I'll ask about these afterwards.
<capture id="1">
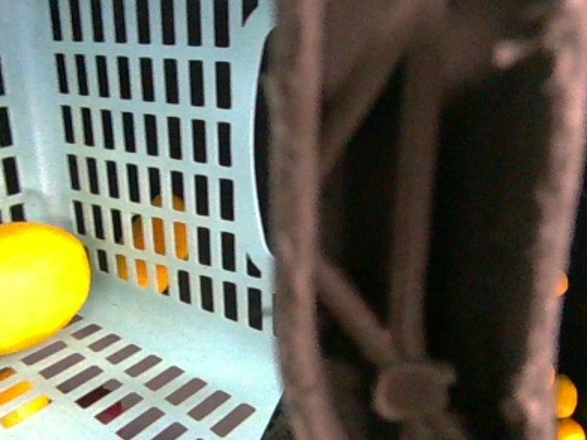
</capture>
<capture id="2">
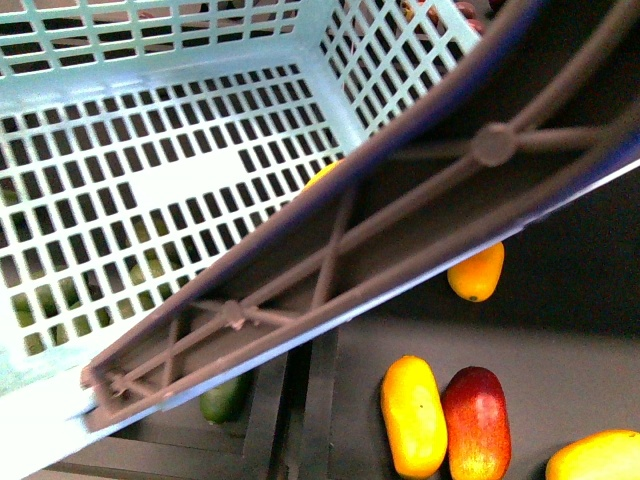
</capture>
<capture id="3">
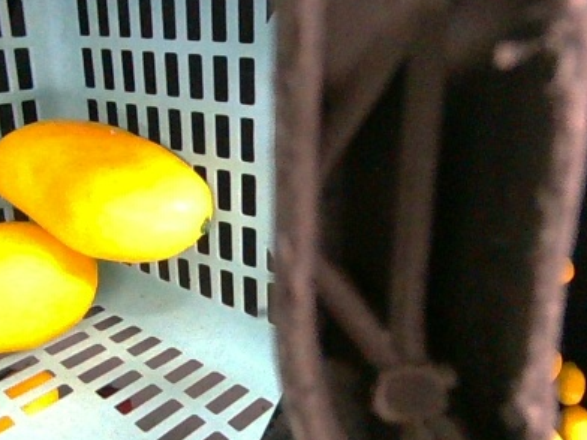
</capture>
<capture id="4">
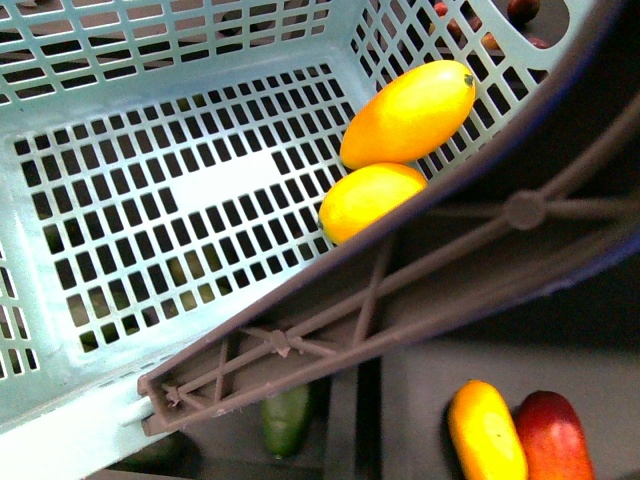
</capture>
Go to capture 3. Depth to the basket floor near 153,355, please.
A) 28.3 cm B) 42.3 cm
A
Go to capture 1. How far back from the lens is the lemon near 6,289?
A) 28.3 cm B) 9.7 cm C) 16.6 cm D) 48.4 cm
A
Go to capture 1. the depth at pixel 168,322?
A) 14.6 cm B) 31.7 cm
B
